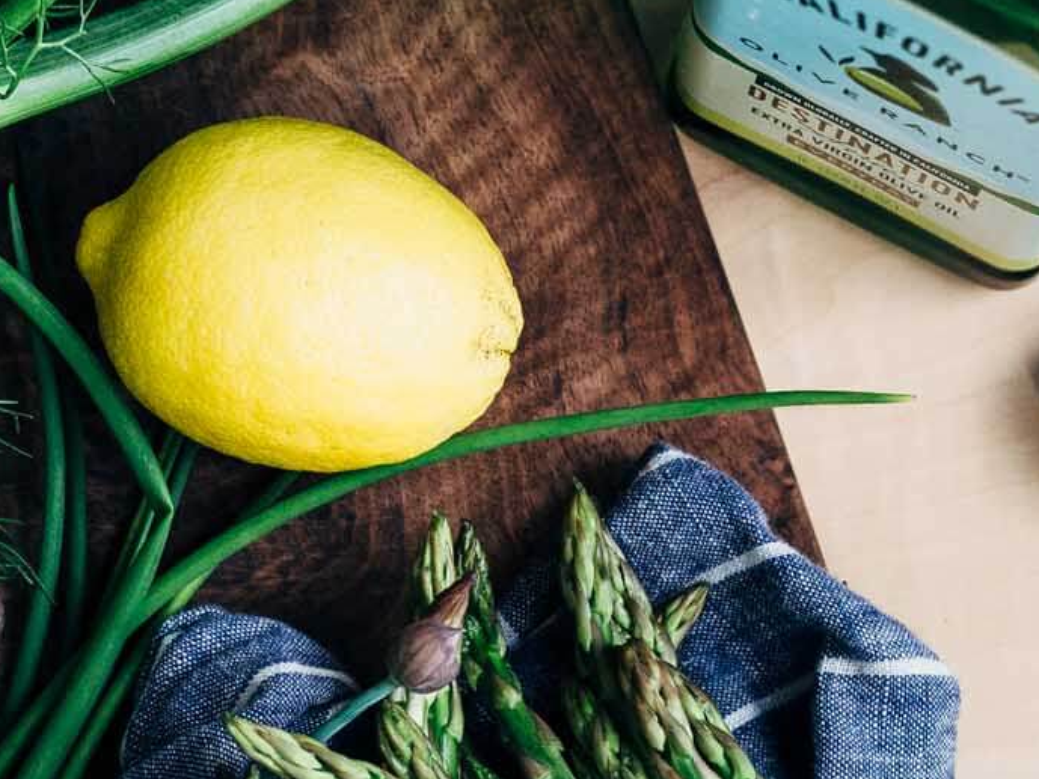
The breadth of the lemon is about 6.1 cm.
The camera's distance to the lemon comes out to 54.3 cm.
